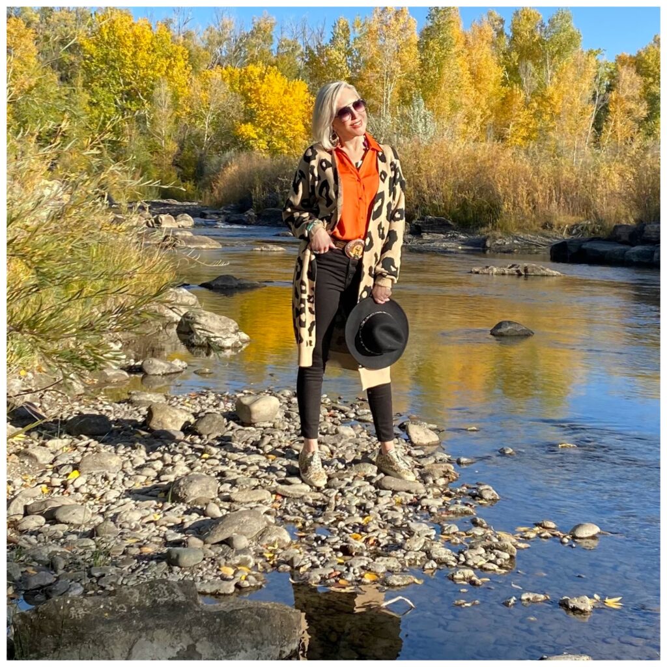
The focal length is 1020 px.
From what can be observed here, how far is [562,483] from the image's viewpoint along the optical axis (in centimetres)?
567

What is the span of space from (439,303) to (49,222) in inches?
393

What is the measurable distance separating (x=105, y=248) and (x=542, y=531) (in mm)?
4039

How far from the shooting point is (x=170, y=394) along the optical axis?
25.7 feet

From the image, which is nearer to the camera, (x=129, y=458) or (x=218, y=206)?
(x=129, y=458)

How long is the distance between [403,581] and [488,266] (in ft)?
51.9

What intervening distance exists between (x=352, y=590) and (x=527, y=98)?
61092 millimetres

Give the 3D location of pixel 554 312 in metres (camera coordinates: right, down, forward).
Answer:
(2.91, -0.27, 13.38)

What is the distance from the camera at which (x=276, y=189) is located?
3644cm

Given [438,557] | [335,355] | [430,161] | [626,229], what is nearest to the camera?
[438,557]

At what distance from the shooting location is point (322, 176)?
17.3ft

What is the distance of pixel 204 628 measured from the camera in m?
3.41

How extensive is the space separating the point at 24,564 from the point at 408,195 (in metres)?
25.4

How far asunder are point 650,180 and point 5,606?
73.4ft

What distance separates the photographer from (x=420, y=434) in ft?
21.3

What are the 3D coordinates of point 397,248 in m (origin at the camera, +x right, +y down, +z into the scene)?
(0.34, -0.46, 5.47)

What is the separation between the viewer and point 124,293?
460 cm

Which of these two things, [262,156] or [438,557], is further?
[262,156]

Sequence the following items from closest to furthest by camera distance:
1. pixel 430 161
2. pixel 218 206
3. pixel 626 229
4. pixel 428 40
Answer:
pixel 626 229, pixel 430 161, pixel 218 206, pixel 428 40

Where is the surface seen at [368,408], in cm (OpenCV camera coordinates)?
(26, 56, 755)

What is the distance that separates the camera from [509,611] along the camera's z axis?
3951 millimetres

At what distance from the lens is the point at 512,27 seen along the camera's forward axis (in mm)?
69688

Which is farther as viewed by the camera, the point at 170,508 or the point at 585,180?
the point at 585,180
